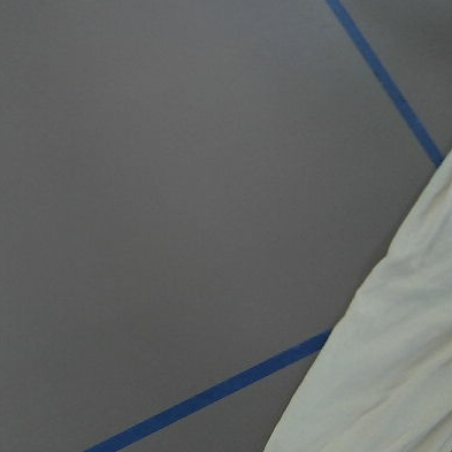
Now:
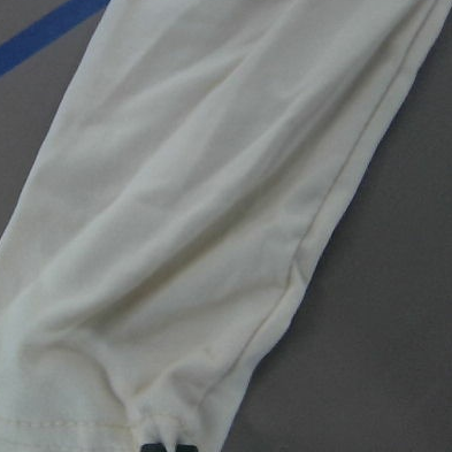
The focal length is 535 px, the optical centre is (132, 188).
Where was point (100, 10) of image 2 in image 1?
[315, 353]
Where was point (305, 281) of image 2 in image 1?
out of view
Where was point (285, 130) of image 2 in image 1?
[403, 442]
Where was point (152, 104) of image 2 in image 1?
[338, 412]
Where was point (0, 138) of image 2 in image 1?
[258, 411]
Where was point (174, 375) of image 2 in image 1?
out of view
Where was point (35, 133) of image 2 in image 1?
[276, 413]
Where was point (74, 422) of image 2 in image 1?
out of view
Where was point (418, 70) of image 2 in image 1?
out of view
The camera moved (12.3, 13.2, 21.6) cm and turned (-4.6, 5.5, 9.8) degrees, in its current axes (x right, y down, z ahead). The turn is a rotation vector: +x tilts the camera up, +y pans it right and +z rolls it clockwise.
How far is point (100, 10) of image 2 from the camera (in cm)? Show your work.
In image 1: (315, 353)
Lens distortion: small
With the camera's turn undone = (315, 353) rotated by (4.6, -5.5, -9.8) degrees = (277, 276)
Disparity in y = 276 - 10 = 266 px
Pixels from centre = 276 - 188 = 88 px
Depth = (focal length * move down - pixels from centre * move ahead) / disparity = (535 * 13.2 - 88 * 21.6) / 266 = (7062 - 1900.8) / 266 = 5161.2 / 266 = 19.4 cm
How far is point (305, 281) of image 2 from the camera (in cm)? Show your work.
In image 1: out of view, so can't triangulate
Estimated depth ≈ 17.2 cm
